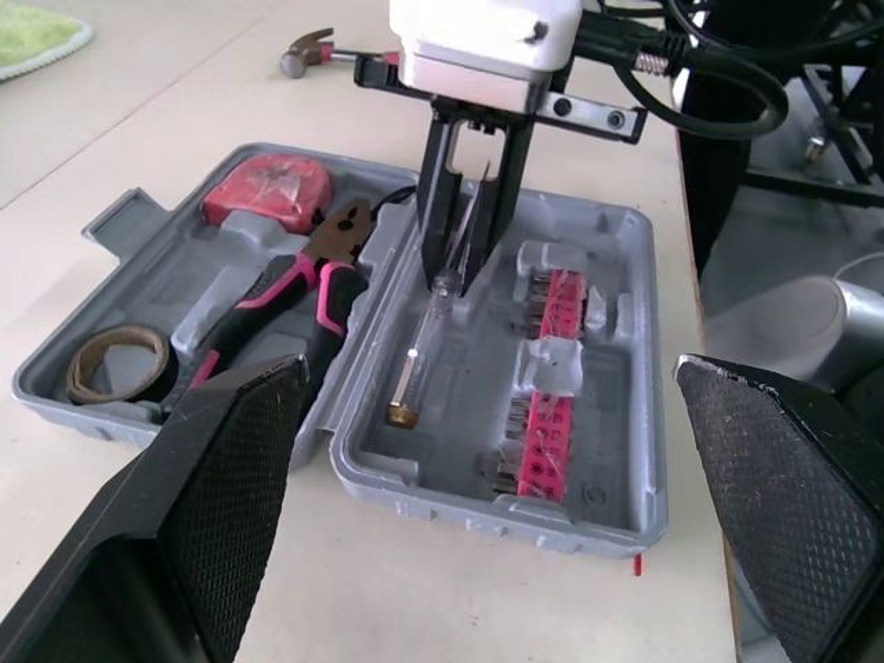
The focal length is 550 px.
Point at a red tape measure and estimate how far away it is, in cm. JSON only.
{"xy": [270, 189], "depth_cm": 29.6}
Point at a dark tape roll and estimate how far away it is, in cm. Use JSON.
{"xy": [116, 362], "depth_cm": 22.7}
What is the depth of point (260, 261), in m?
0.27
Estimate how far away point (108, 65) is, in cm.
43.5
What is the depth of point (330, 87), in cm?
43.3
